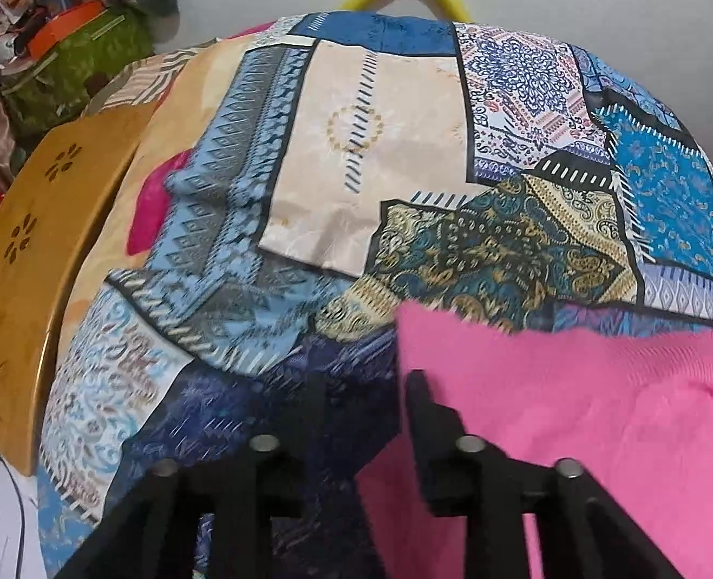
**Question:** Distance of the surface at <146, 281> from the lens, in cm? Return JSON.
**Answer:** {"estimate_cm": 21}

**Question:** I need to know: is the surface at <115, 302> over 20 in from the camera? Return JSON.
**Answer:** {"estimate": false}

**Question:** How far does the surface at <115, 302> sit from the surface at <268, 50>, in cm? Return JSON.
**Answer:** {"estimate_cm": 31}

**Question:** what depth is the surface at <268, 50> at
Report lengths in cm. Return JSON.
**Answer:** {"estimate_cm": 30}

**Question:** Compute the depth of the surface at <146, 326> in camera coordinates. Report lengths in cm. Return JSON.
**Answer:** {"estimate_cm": 19}

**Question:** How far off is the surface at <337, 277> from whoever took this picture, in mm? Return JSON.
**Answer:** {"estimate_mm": 250}

